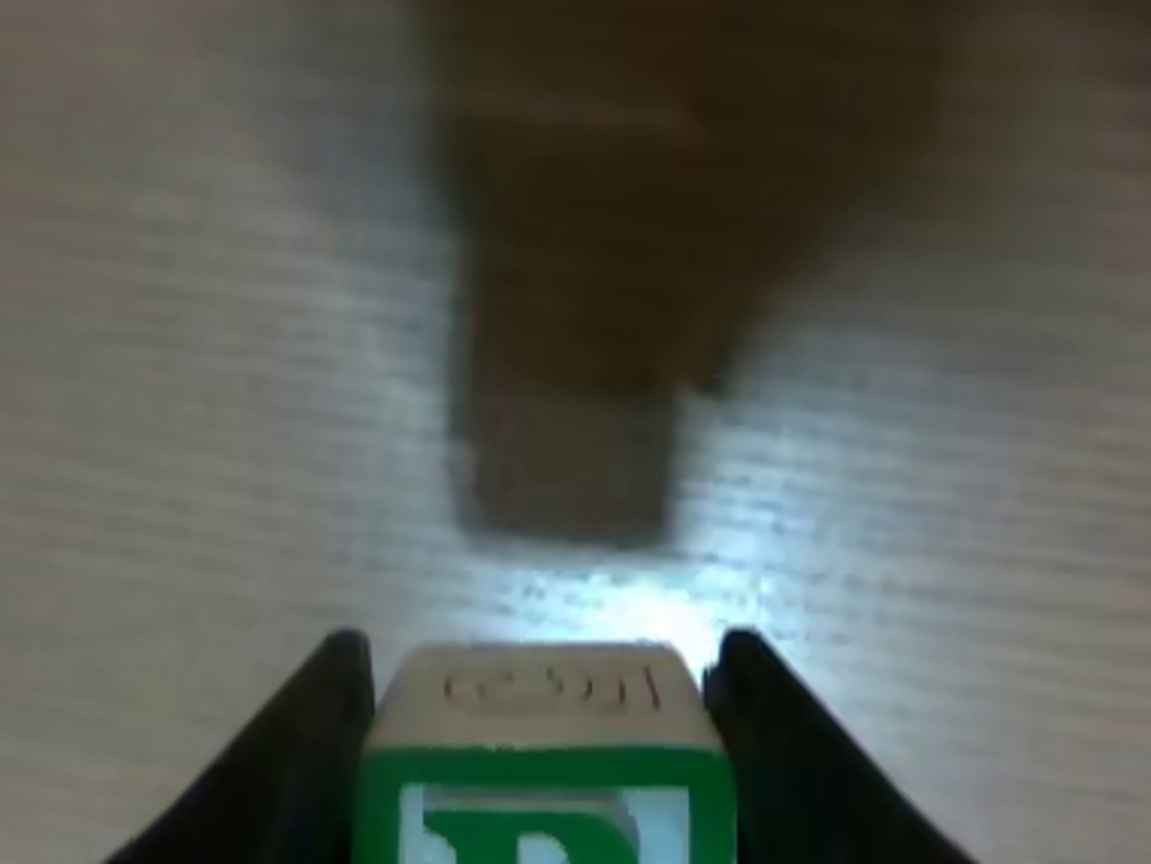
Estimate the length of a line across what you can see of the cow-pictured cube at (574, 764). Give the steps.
True span ≈ 2.5 cm
Edge pixels: (364, 764), (726, 764)
Span in pixels = 726 - 364 = 362 px
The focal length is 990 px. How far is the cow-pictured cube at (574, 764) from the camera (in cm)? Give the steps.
Distance = focal length × true span / span in pixels = 990 × 2.5 / 362 = 6.8 cm
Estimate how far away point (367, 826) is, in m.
0.070
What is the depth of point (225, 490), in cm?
12.5
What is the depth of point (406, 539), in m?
0.125
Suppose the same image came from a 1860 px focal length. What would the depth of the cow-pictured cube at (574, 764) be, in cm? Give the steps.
Distance = focal length × true span / span in pixels = 1860 × 2.5 / 362 = 12.8 cm
